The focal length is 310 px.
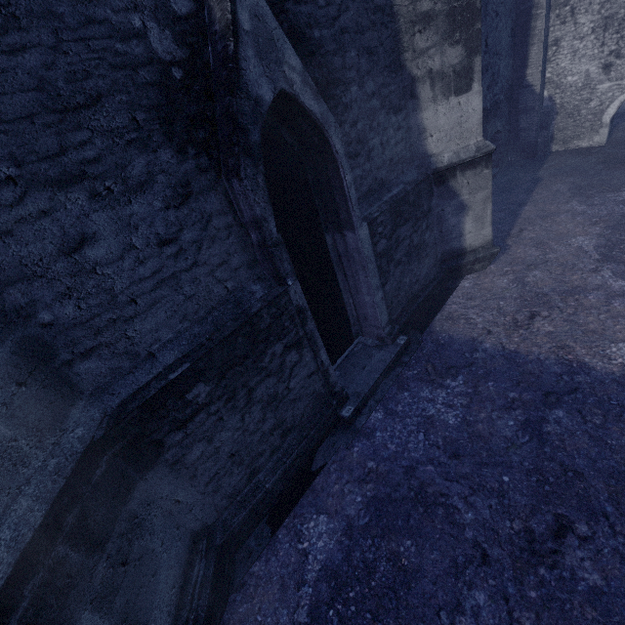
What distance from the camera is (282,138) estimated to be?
393 cm

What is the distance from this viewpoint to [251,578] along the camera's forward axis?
11.5 ft

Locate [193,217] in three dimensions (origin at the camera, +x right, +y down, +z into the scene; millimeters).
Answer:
(-1144, -918, 3012)

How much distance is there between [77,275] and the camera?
244 centimetres

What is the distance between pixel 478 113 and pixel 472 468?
5648 mm

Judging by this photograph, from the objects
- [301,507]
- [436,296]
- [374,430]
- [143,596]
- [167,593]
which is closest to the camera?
[143,596]

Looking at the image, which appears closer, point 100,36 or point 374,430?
point 100,36

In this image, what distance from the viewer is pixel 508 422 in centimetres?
400

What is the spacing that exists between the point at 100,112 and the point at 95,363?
77.8 inches

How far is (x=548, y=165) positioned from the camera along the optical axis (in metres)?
10.2

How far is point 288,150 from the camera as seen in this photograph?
402 centimetres

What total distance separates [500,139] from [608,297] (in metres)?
7.99

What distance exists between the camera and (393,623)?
2.87 meters

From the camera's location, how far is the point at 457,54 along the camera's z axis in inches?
194

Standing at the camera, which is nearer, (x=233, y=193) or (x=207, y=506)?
(x=233, y=193)

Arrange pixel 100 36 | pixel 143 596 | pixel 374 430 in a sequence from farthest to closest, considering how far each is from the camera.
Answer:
pixel 374 430, pixel 143 596, pixel 100 36

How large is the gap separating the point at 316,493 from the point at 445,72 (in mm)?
6620

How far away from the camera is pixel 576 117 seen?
10.2 metres

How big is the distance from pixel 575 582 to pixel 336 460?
2545mm

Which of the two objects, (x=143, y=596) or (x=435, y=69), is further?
(x=435, y=69)

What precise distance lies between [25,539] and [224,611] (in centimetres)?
237

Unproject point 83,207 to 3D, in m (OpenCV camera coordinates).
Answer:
(-1.75, -0.80, 2.39)

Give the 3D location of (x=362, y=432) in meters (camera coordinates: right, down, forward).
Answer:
(0.73, 1.74, 4.54)
